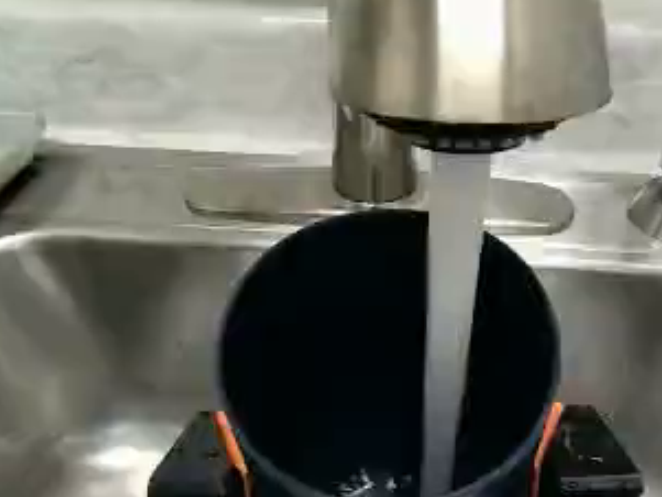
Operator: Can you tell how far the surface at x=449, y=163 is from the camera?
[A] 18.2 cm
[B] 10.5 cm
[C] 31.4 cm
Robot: B
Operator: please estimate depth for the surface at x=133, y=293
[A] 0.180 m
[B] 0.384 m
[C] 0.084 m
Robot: B
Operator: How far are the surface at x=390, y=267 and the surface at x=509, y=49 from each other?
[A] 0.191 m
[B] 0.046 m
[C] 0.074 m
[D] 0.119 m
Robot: C
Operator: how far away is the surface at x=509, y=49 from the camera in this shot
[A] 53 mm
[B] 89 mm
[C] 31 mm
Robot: B
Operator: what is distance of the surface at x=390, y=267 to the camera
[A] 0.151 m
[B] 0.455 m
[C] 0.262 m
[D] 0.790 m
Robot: A
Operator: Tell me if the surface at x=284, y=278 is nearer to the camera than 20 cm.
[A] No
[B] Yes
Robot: B
